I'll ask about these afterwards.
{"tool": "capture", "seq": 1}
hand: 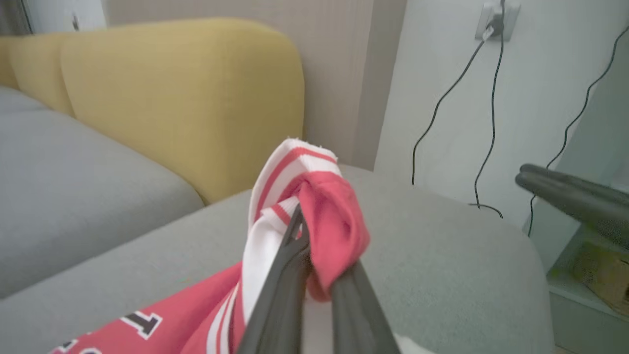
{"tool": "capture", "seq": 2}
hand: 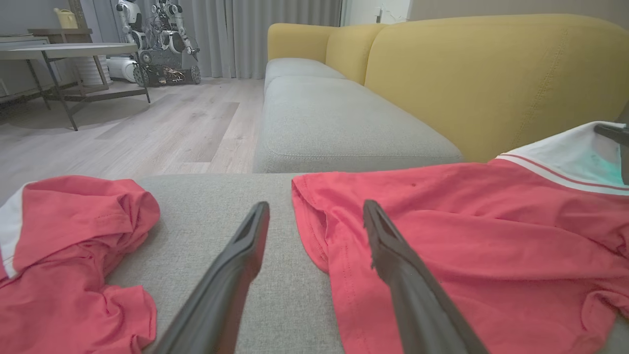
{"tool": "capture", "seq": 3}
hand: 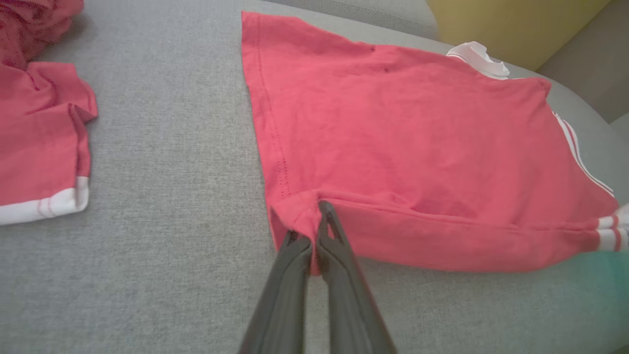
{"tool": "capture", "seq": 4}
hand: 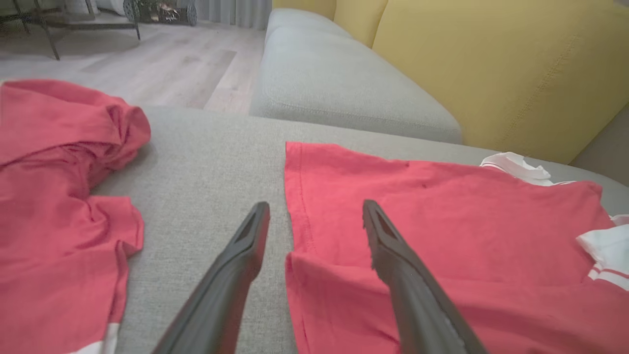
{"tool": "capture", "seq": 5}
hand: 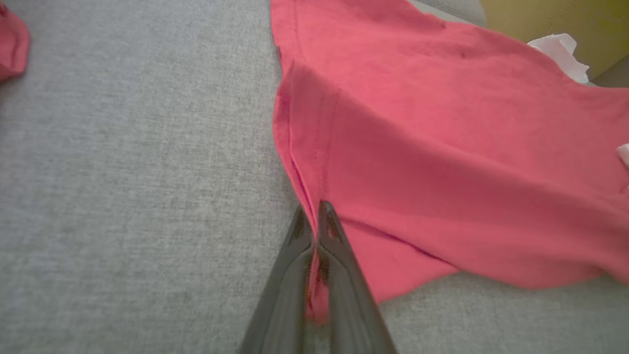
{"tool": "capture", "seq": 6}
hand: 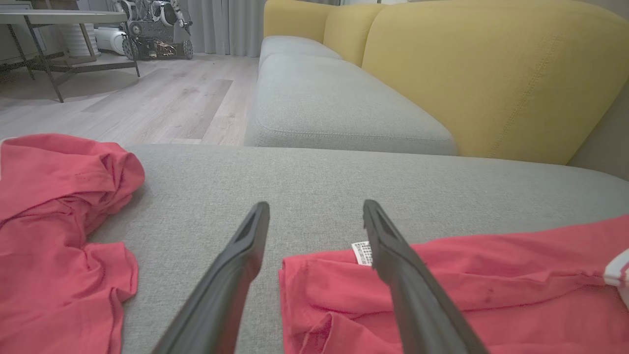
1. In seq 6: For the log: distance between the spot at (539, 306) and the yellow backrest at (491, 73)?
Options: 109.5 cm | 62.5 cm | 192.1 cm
62.5 cm
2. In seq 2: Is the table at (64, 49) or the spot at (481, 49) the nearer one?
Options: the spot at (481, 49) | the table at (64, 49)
the spot at (481, 49)
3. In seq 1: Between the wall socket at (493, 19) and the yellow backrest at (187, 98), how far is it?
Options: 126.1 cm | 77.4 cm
77.4 cm
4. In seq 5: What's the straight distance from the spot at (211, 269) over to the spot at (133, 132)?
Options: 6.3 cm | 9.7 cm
6.3 cm
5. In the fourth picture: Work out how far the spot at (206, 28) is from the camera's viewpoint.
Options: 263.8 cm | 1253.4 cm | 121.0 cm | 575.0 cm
263.8 cm
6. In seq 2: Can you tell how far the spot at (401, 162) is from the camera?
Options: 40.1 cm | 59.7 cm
59.7 cm
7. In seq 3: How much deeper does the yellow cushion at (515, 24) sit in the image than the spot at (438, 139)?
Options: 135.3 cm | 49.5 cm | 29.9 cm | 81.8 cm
29.9 cm
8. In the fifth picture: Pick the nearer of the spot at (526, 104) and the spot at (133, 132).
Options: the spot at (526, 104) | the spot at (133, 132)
the spot at (133, 132)
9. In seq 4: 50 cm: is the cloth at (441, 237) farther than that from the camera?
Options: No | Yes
No
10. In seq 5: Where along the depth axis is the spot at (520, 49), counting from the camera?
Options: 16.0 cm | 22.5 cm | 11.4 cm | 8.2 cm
22.5 cm
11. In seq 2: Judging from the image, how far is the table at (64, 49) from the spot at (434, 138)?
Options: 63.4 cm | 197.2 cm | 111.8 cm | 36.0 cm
197.2 cm
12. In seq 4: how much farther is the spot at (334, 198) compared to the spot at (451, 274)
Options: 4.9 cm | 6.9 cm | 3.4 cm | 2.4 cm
4.9 cm
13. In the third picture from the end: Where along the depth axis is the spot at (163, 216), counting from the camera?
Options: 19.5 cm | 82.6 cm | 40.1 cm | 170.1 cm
19.5 cm
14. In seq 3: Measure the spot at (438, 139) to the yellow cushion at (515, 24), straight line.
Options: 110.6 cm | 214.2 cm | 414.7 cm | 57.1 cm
57.1 cm
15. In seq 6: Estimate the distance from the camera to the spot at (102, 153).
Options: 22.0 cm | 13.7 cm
22.0 cm
